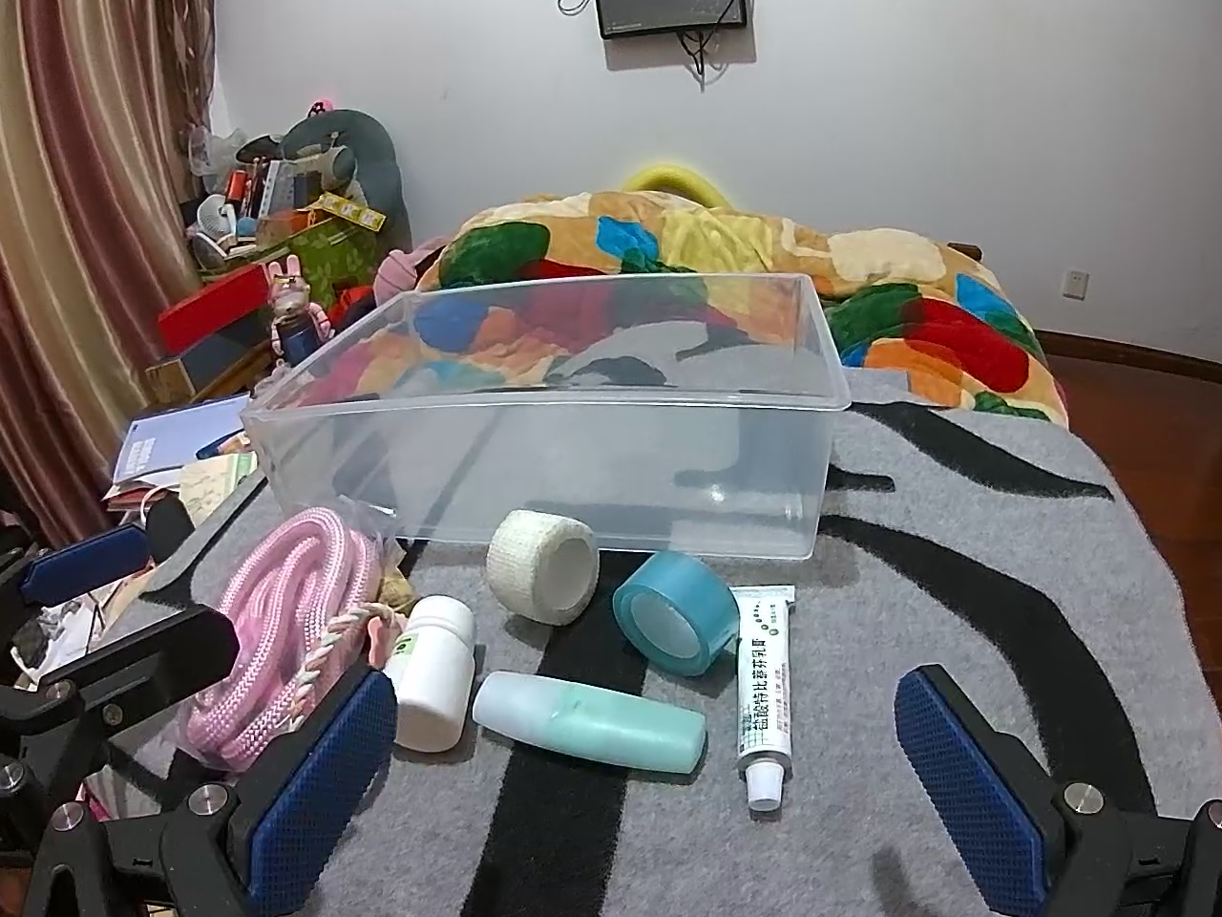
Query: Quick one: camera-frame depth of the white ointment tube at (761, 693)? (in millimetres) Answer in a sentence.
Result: In this image, the depth of the white ointment tube at (761, 693) is roughly 166 mm.
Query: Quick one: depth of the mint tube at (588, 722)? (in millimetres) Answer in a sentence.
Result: In this image, the depth of the mint tube at (588, 722) is roughly 164 mm.
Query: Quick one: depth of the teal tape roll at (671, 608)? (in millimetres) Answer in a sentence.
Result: In this image, the depth of the teal tape roll at (671, 608) is roughly 174 mm.
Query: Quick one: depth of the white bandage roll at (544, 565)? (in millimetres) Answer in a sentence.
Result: In this image, the depth of the white bandage roll at (544, 565) is roughly 193 mm.
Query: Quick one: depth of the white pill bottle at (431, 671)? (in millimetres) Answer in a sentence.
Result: In this image, the depth of the white pill bottle at (431, 671) is roughly 166 mm.
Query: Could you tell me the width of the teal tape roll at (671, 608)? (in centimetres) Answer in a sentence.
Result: The teal tape roll at (671, 608) is roughly 3.7 cm across.
